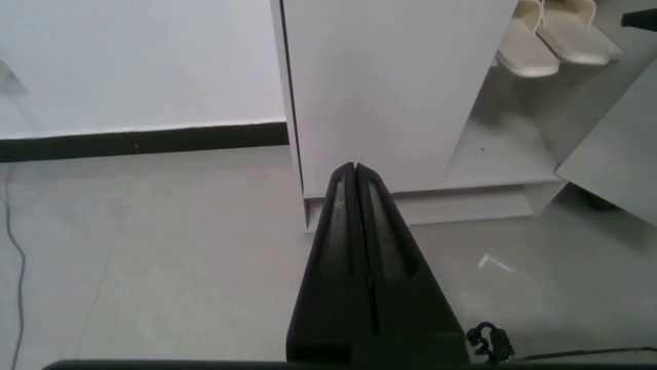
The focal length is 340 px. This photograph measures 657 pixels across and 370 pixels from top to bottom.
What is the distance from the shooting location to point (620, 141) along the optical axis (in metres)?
0.54

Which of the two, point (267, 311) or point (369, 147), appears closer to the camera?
point (369, 147)

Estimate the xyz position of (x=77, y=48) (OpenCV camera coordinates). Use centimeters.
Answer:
(-48.1, -27.1, 64.3)

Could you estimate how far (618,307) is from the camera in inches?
26.03

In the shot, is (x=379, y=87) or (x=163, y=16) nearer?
(x=379, y=87)

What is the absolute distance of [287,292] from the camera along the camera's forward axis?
677 millimetres

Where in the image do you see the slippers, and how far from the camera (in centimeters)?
(555, 37), 50.7 centimeters

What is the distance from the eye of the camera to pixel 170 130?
798 millimetres

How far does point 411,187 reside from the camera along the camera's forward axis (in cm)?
63.0

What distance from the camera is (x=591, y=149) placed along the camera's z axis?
576mm

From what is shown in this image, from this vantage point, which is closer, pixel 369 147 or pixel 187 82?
pixel 369 147

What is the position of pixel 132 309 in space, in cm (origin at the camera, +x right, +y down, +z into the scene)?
(-38.1, 24.0, 65.5)

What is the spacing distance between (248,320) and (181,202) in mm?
322

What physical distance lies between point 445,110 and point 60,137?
860 mm

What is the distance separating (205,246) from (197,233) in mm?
37

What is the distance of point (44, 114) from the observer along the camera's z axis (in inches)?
29.39

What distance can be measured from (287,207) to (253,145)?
20.0 cm

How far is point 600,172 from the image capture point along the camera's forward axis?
0.59 metres
